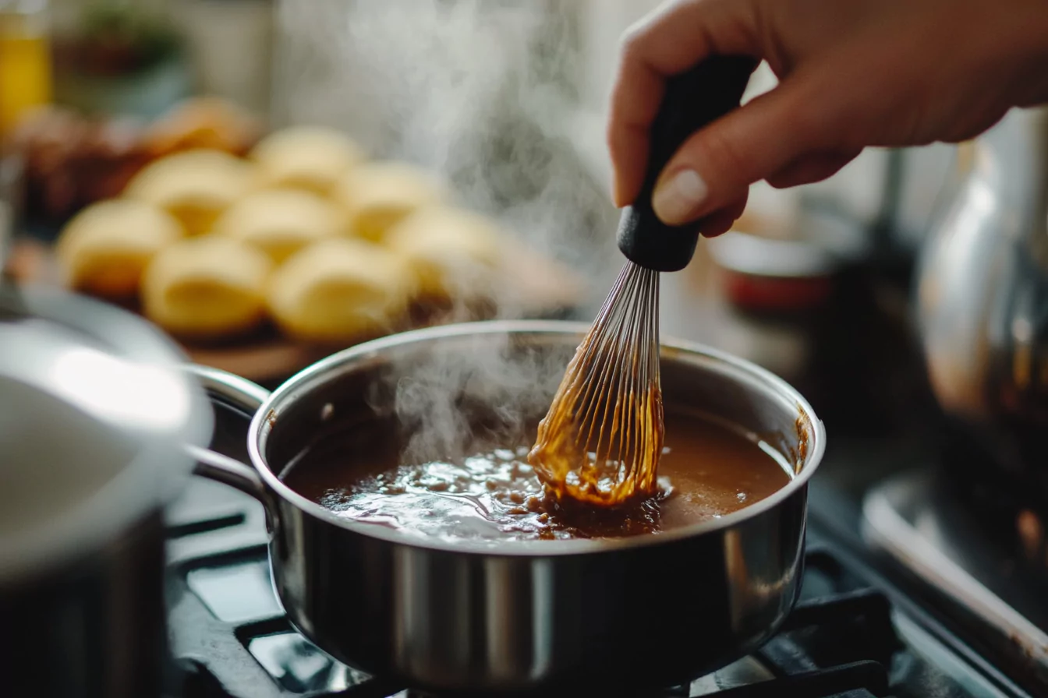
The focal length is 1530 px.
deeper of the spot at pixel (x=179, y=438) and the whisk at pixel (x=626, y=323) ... the whisk at pixel (x=626, y=323)
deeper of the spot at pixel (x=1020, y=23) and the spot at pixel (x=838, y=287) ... the spot at pixel (x=838, y=287)
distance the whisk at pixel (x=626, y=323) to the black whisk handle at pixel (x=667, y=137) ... 7.4 centimetres
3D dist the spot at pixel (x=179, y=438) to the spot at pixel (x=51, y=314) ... 8.1 centimetres
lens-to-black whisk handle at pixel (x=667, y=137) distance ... 49.1 centimetres
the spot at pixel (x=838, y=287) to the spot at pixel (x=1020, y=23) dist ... 31.2 centimetres
